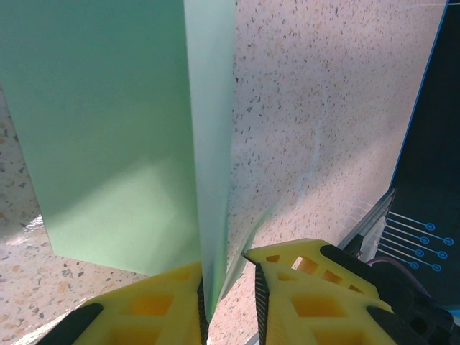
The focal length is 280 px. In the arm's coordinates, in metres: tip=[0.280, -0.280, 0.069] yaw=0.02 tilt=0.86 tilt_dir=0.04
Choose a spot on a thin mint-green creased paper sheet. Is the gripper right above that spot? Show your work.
Thin mint-green creased paper sheet: at (117, 85)
Spot straight below the gripper: (141, 213)
Error right in the picture ≈ -0.002 m
Error up in the picture ≈ 0.056 m
Picture right, in the arm's axes = (cos(yaw), sin(yaw)) = (cos(0.02), sin(0.02)) = (1.000, 0.020)
Picture up, in the arm's axes = (-sin(yaw), cos(yaw)) = (-0.020, 1.000)
Move = error right × picture right + error up × picture up = -0.002 × (1.000, 0.020) + 0.056 × (-0.020, 1.000) = (-0.003, 0.056) m
Target = tip + move = (0.280, -0.280) + (-0.003, 0.056) = (0.277, -0.224) m
Length of the move = √((-0.003)² + 0.056²) = 0.056 m
Lined up (within 0.02 m)? 0.056 ≥ 0.02, so no
